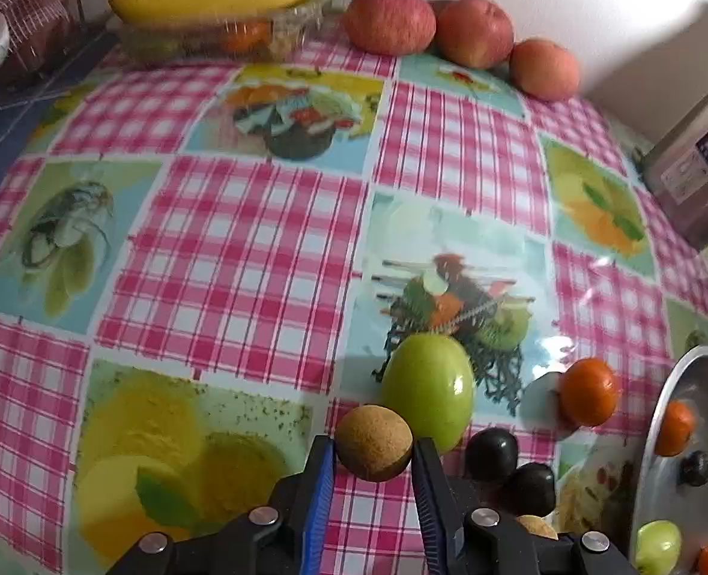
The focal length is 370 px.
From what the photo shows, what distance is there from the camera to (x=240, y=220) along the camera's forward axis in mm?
189

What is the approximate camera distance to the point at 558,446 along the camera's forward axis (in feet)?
0.53

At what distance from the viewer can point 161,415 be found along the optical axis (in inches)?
5.60

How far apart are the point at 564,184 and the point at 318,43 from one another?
242 millimetres

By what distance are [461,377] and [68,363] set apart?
0.613ft

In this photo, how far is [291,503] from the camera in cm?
8.2

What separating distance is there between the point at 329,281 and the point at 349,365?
43 millimetres

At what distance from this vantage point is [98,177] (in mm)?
191

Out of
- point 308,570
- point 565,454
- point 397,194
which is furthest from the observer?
point 397,194

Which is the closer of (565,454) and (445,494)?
(445,494)

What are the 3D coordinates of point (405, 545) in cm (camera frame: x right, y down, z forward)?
(2.2, 11.3, 13.3)

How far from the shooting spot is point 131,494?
0.407 ft

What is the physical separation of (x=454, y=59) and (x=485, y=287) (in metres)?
0.24

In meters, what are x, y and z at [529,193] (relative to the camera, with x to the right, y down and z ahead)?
(0.119, -0.069, 0.231)

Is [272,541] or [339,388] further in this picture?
[339,388]

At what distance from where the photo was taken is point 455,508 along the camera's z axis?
0.07 metres

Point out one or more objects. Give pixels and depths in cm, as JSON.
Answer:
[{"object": "small brown round fruit", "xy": [374, 442], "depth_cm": 10.9}]

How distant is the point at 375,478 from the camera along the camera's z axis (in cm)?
11.0
